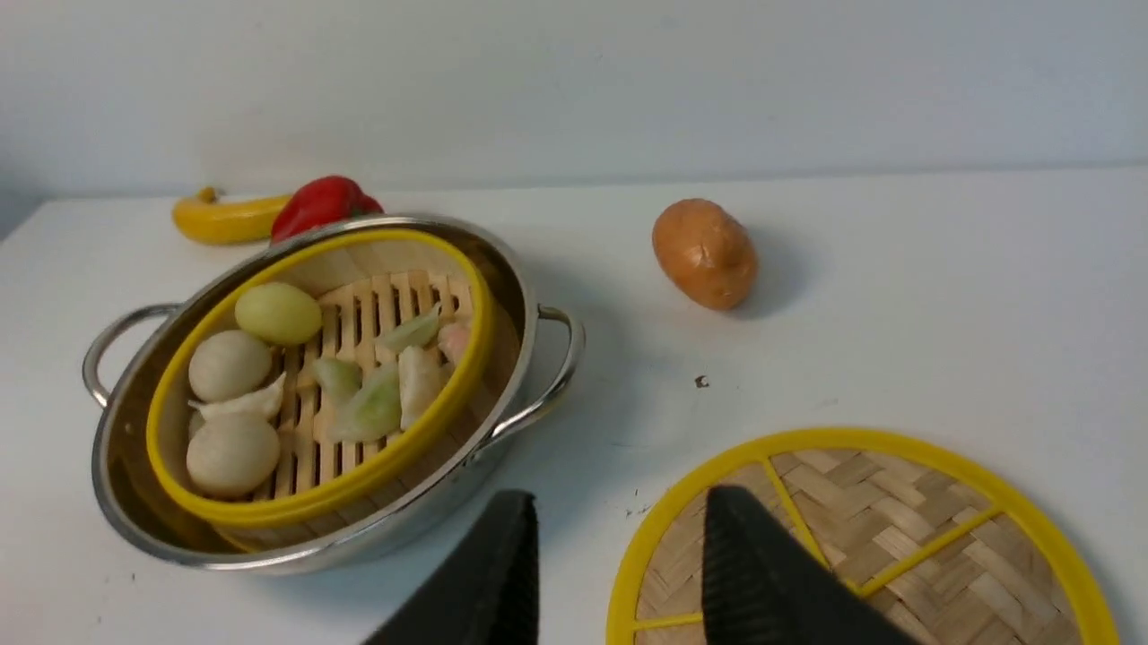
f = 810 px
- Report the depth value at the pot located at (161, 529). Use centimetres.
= 43.8
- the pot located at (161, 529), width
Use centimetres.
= 26.6
